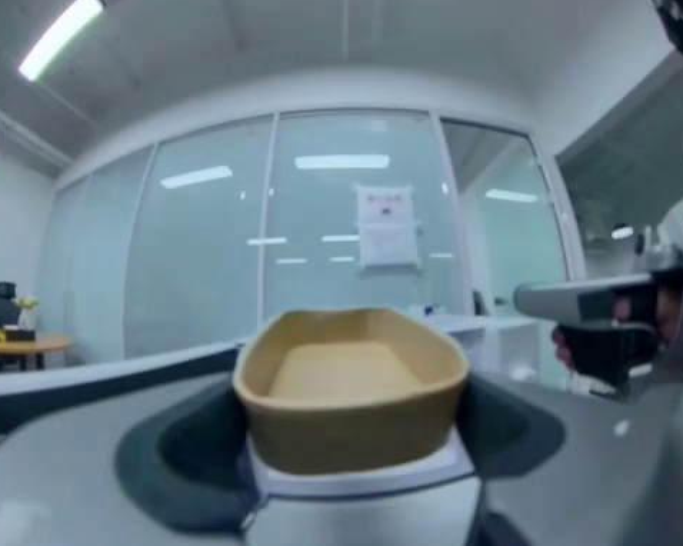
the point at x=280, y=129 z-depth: 123.2 centimeters.
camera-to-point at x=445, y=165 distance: 115.3 centimeters.
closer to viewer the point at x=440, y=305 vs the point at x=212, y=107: The point at x=440, y=305.
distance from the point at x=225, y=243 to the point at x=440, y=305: 121.1 centimeters.
